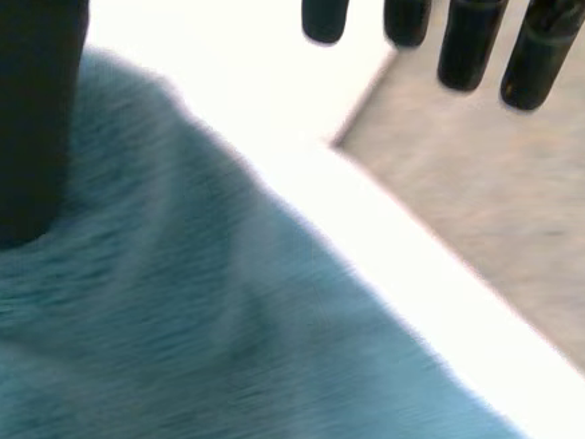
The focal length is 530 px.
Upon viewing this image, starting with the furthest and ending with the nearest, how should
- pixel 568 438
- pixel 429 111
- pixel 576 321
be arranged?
pixel 429 111, pixel 576 321, pixel 568 438

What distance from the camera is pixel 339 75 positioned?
76.3cm

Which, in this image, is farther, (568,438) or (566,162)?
(566,162)

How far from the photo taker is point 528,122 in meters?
0.645

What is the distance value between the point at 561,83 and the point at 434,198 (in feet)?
0.698

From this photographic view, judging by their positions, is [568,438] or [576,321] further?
[576,321]

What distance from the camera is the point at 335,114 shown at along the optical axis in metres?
0.808

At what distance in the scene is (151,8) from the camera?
0.572m

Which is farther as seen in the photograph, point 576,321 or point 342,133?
point 342,133

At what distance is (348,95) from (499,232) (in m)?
0.305

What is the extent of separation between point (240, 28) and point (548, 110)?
0.388 meters

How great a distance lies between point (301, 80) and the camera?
0.734 m

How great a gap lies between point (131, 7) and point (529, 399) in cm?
54.7

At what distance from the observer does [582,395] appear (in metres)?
0.511

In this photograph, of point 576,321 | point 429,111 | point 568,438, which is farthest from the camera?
point 429,111

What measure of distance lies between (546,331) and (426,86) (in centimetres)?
37.6

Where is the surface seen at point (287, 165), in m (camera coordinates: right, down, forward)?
(-0.006, -0.063, 0.611)

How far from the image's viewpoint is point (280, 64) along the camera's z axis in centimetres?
70.1

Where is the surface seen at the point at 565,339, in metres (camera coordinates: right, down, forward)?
(0.305, 0.134, 0.578)

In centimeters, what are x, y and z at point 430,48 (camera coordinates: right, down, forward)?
(20.3, -25.1, 76.6)

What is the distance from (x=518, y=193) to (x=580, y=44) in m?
0.190

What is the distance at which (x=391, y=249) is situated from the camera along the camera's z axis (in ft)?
1.879

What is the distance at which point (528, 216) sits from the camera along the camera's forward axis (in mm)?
628
